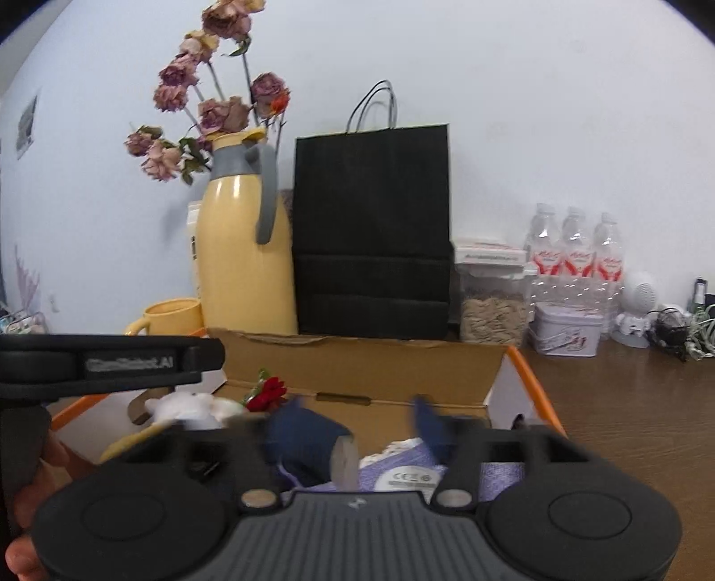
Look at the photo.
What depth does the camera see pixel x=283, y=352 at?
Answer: Approximately 342 millimetres.
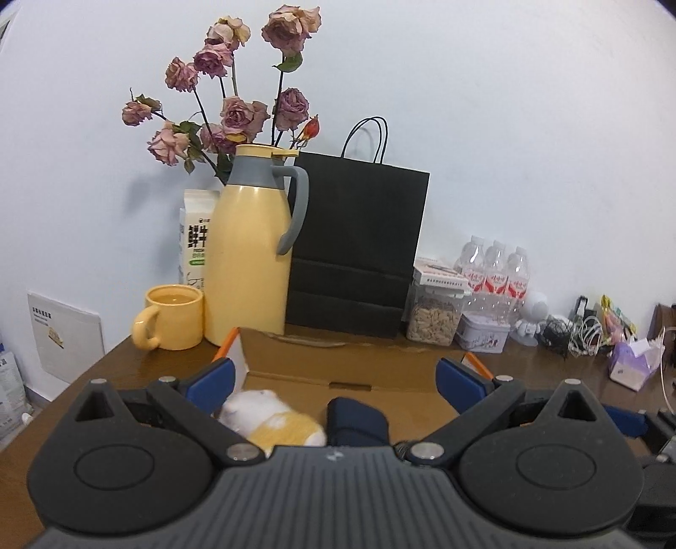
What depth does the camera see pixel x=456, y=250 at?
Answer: Approximately 690 millimetres.
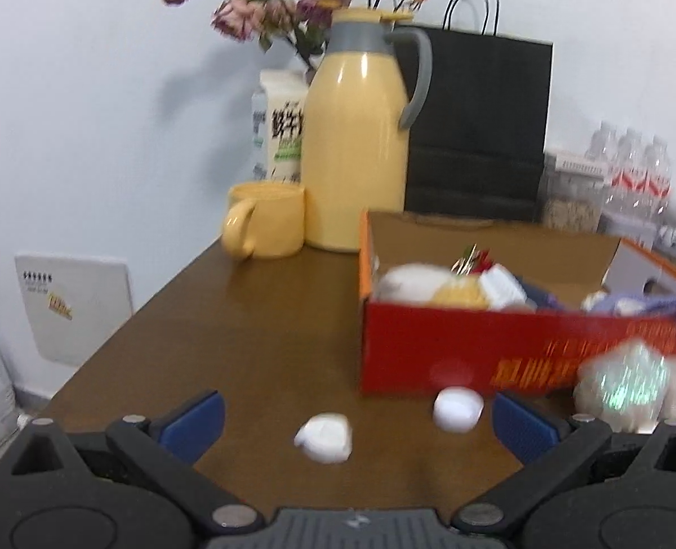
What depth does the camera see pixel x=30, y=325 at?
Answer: Approximately 1005 millimetres.
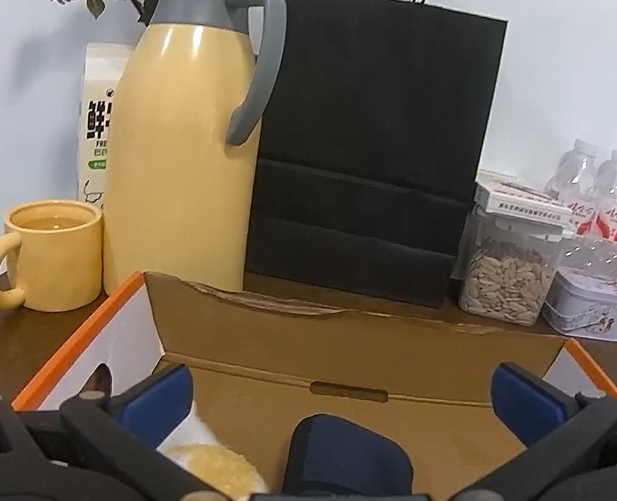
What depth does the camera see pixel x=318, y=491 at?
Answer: Approximately 197 millimetres.
